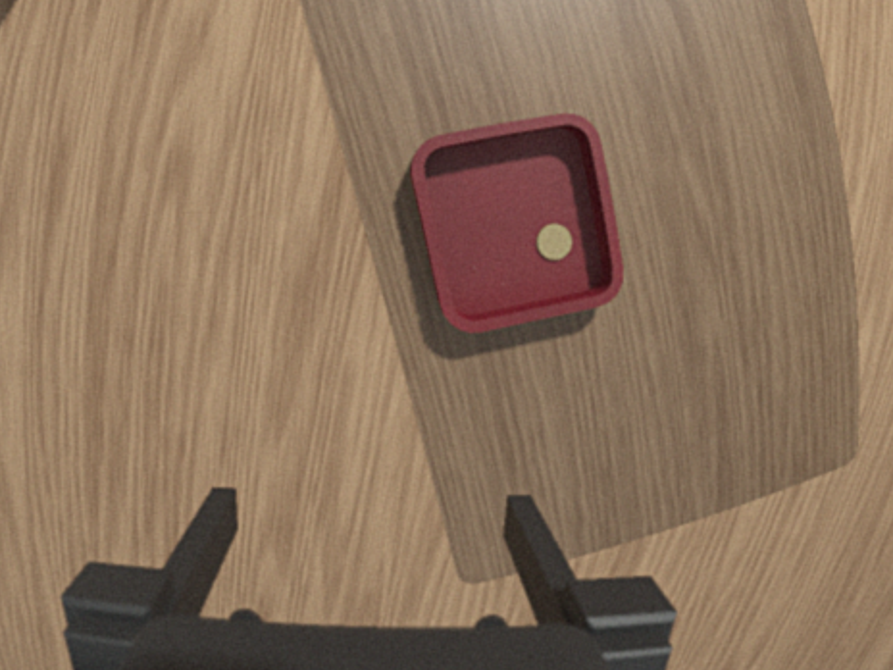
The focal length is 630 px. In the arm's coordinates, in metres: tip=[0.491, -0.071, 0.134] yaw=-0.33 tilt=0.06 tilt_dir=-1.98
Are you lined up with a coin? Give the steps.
Coin: pixel (553, 241)
Going straight down, the gripper lands at: (377, 333)
Error right in the picture ≈ 0.093 m
Error up in the picture ≈ 0.055 m
Picture right, in the arm's axes = (cos(yaw), sin(yaw)) = (cos(-0.33), sin(-0.33)) = (0.946, -0.324)
Picture up, in the arm's axes = (-sin(yaw), cos(yaw)) = (0.324, 0.946)
Move = error right × picture right + error up × picture up = 0.093 × (0.946, -0.324) + 0.055 × (0.324, 0.946) = (0.106, 0.022) m
Target = tip + move = (0.491, -0.071) + (0.106, 0.022) = (0.597, -0.049) m
Distance to move = √(0.106² + 0.022²) = 0.108 m
Lined up (within 0.02 m)? 0.108 ≥ 0.02, so no
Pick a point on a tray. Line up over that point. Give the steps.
Tray: pixel (509, 218)
Going straight down, the gripper lands at: (377, 333)
Error right in the picture ≈ 0.068 m
Error up in the picture ≈ 0.067 m
Picture right, in the arm's axes = (cos(yaw), sin(yaw)) = (cos(-0.33), sin(-0.33)) = (0.946, -0.324)
Picture up, in the arm's axes = (-sin(yaw), cos(yaw)) = (0.324, 0.946)
Move = error right × picture right + error up × picture up = 0.068 × (0.946, -0.324) + 0.067 × (0.324, 0.946) = (0.086, 0.041) m
Target = tip + move = (0.491, -0.071) + (0.086, 0.041) = (0.577, -0.030) m
Distance to move = √(0.086² + 0.041²) = 0.095 m
Lined up before the move (within 0.02 m)? 0.095 ≥ 0.02, so no
